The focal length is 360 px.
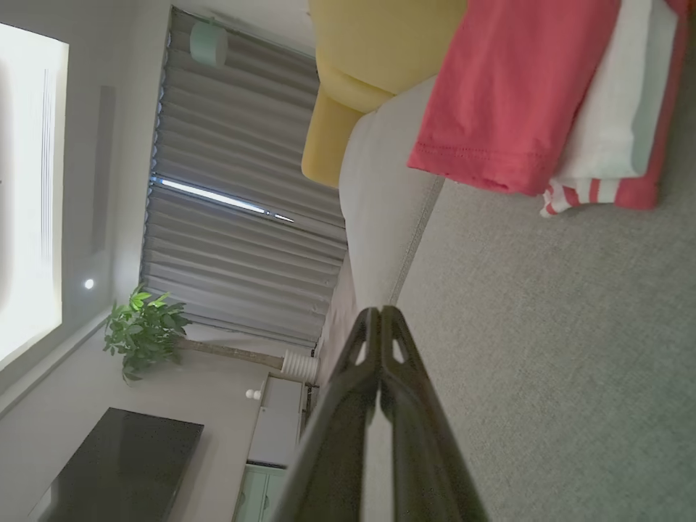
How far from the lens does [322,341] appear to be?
3.684 meters

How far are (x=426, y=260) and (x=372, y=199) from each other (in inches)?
20.19

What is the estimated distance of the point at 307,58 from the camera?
3.286 meters

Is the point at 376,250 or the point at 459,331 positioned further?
the point at 376,250

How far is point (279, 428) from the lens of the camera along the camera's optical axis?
261.0 cm

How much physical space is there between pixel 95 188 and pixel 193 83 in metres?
1.249

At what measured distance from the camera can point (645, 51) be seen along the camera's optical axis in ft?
0.411

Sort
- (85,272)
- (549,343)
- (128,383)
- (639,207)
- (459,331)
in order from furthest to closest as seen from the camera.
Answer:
(85,272)
(128,383)
(459,331)
(549,343)
(639,207)

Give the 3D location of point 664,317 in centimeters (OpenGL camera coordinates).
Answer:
(11.6, -2.0, -11.9)

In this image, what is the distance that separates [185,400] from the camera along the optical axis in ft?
9.899

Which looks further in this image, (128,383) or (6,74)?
(128,383)

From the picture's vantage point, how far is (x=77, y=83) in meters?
2.737

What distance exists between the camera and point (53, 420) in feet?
8.249

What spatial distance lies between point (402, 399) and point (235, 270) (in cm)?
403.4

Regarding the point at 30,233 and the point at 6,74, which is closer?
the point at 6,74

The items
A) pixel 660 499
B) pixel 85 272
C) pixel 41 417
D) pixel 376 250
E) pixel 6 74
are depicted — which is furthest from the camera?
pixel 85 272

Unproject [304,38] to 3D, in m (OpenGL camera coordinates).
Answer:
(-0.300, 1.543, -2.619)

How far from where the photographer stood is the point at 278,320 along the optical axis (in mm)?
4121

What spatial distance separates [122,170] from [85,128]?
0.566m

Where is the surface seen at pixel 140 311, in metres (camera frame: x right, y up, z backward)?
(-1.799, -0.442, -3.201)

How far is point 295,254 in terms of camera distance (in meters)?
3.876

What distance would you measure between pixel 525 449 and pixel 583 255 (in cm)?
9.8

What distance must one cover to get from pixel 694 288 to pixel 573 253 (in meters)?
0.058
